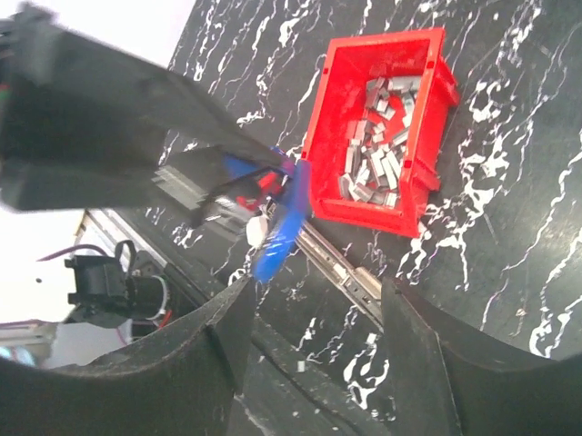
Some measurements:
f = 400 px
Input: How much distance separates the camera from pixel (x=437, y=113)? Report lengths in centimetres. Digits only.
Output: 37.1
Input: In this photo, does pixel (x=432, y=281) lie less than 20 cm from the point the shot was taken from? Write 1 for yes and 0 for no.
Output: 0
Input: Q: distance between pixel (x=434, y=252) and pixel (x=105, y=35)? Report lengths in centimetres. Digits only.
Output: 65.4
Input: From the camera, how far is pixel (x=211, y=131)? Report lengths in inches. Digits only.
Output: 8.0
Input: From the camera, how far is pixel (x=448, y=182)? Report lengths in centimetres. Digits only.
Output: 37.8
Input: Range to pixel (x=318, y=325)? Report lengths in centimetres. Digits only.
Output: 44.2
